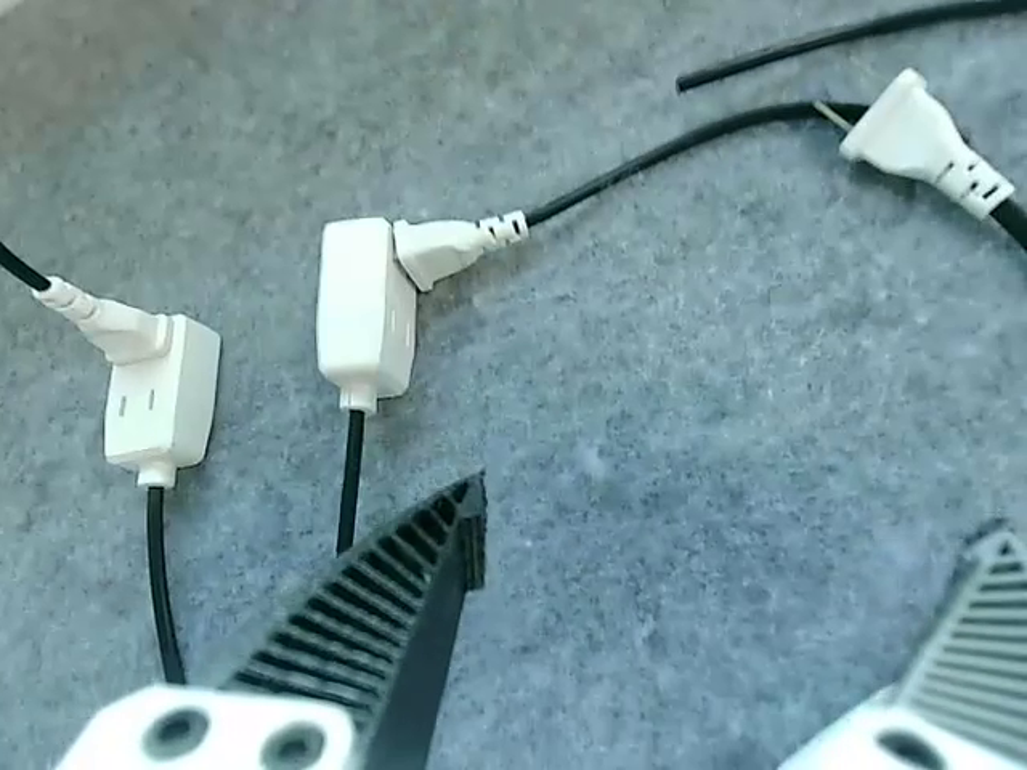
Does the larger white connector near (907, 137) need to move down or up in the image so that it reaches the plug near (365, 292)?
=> down
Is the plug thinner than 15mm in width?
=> no
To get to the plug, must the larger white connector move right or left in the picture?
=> left
